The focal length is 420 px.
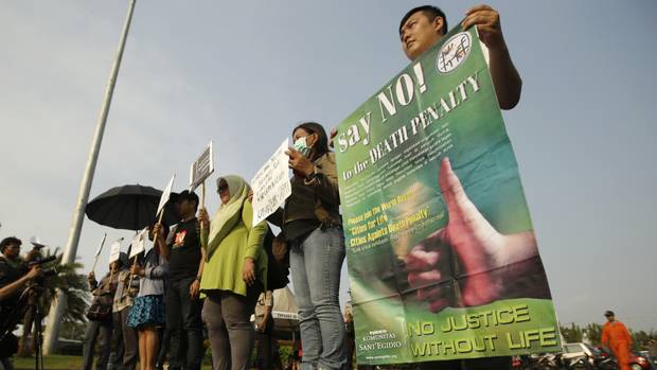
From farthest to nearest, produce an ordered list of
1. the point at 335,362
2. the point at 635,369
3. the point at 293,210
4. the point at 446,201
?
the point at 635,369 > the point at 293,210 > the point at 335,362 > the point at 446,201

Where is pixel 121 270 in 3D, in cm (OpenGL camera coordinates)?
(-315, -131, -642)

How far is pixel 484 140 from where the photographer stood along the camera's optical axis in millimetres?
1777

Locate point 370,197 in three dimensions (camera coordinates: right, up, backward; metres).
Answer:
(0.24, -0.07, -2.43)

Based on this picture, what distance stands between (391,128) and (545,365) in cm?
1758

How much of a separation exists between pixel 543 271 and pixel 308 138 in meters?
2.19

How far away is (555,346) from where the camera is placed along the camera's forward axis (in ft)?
4.74

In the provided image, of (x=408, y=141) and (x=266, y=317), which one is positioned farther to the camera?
(x=266, y=317)

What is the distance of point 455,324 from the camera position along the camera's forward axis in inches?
71.6

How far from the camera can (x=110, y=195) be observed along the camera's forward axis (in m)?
7.48

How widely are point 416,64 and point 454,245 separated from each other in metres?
1.00

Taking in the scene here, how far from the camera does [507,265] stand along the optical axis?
1.63 m

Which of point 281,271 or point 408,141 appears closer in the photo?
point 408,141

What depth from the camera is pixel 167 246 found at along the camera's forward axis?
5176 millimetres

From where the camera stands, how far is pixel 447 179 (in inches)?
75.9

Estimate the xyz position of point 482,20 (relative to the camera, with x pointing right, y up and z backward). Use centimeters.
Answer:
(69, 74, -190)

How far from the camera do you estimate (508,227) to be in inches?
64.9

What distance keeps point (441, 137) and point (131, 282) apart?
4969 millimetres

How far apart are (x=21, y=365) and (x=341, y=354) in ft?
30.9

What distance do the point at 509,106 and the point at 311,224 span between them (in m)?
1.49

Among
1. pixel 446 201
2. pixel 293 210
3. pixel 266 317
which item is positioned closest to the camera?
pixel 446 201

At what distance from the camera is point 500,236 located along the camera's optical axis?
1.67 meters

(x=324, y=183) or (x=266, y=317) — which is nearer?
(x=324, y=183)
